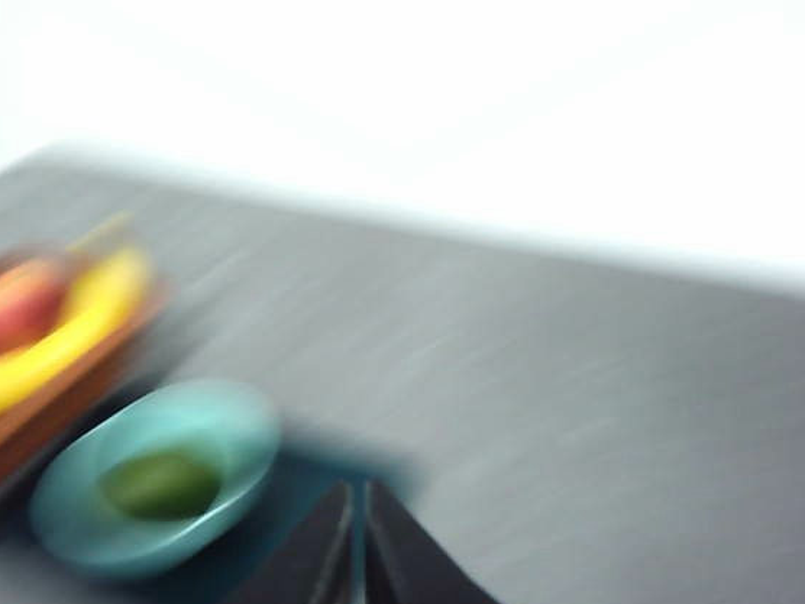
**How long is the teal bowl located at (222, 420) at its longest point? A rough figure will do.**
0.19 m.

